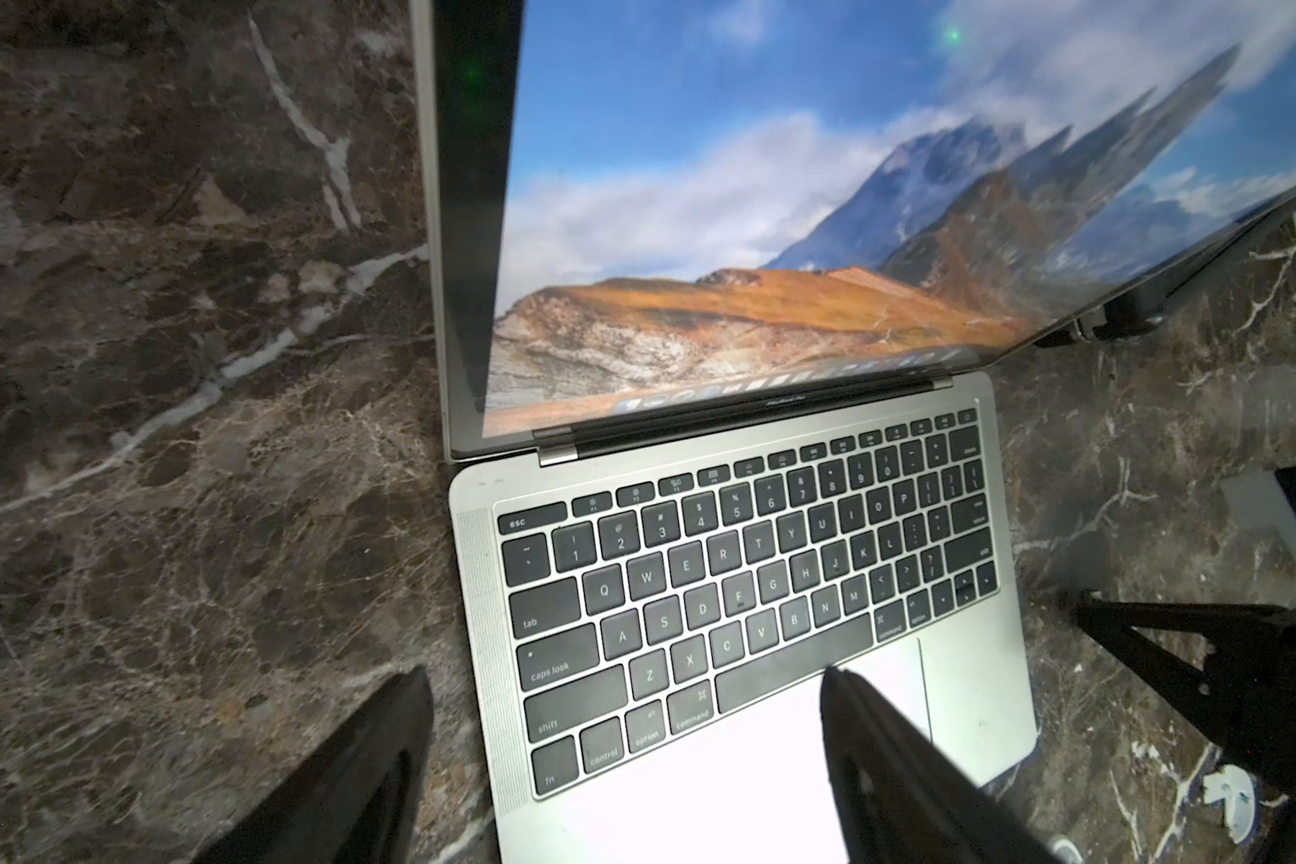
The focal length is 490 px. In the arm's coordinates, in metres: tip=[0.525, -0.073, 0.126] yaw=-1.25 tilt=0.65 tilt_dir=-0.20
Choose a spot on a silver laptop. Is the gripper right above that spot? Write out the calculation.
Silver laptop: at (734, 286)
Where the gripper would land: (535, 584)
Gap right in the image: about 0.033 m
Gap up in the image: about 0.085 m
Image right, in the arm's axes = (cos(yaw), sin(yaw)) = (cos(-1.25), sin(-1.25)) = (0.315, -0.949)
Image up, in the arm's axes = (-sin(yaw), cos(yaw)) = (0.949, 0.315)
Move = gap right * image right + gap up * image up = 0.033 * (0.315, -0.949) + 0.085 * (0.949, 0.315) = (0.091, -0.005) m
Target = tip + move = (0.525, -0.073) + (0.091, -0.005) = (0.616, -0.078) m
Length of the move = sqrt(0.091^2 + (-0.005)^2) = 0.091 m
Lined up (within 0.02 m)? 0.091 >= 0.02, so no
